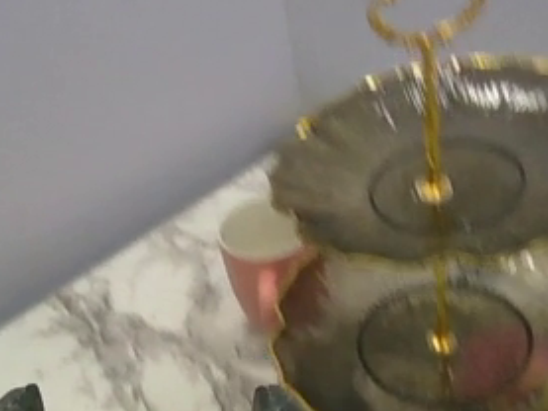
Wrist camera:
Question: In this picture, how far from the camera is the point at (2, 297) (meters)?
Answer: I'd say 0.776 meters.

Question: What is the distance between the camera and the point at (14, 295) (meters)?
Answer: That's 0.787 meters.

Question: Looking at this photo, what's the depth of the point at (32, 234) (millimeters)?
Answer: Depth: 778 millimeters.

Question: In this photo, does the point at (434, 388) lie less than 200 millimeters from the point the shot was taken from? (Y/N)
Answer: N

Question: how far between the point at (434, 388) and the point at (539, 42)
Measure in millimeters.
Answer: About 365 millimeters apart.

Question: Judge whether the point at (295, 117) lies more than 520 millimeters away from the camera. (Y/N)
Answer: Y

